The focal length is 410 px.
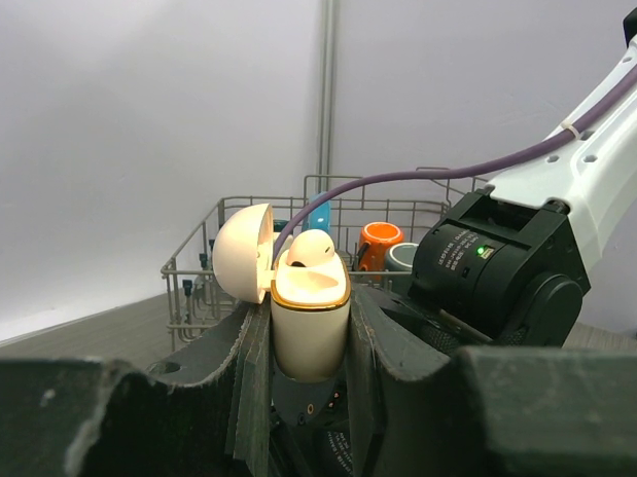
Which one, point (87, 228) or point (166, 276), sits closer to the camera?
point (166, 276)

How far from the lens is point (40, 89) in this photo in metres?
0.577

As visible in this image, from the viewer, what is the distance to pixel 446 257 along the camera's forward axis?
0.224 metres

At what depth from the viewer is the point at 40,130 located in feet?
1.932

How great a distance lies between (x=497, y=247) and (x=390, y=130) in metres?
0.763

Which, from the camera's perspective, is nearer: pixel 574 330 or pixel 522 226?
pixel 522 226

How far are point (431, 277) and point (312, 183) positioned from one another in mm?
846

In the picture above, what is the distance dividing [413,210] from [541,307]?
74.4cm

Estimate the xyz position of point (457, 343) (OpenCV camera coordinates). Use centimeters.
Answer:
(6.7, 5.1, 19.4)

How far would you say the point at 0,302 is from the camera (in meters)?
0.600

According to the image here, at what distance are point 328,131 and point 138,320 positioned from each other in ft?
2.096

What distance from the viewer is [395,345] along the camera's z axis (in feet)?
0.284

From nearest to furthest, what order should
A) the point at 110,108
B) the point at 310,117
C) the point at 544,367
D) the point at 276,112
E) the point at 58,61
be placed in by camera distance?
the point at 544,367, the point at 58,61, the point at 110,108, the point at 276,112, the point at 310,117

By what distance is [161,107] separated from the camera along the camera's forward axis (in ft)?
2.345

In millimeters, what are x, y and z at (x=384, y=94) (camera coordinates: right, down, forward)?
(149, -327, 916)

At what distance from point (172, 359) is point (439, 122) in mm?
856

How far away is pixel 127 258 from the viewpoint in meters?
0.733

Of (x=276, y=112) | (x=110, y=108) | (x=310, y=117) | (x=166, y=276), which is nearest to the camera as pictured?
(x=166, y=276)

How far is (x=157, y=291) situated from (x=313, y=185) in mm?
471

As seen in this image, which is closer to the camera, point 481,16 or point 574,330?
point 574,330

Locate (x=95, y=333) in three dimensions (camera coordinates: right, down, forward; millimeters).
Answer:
(-345, 147, 617)

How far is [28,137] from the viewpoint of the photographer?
22.84 inches

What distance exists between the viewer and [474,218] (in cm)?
23.4
